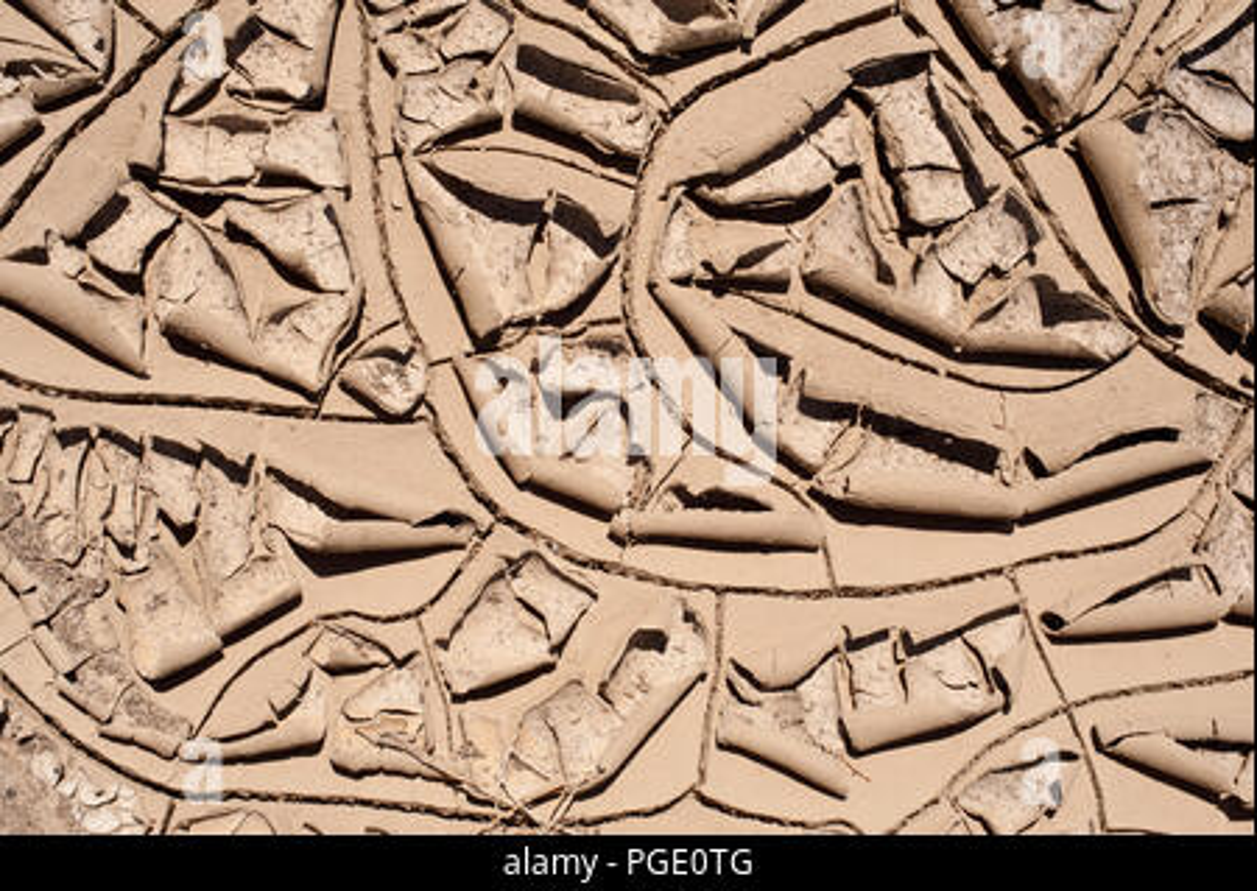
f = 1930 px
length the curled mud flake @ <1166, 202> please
4.3 inches.

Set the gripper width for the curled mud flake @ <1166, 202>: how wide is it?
2.9 inches.

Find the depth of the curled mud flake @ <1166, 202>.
39.5 inches.

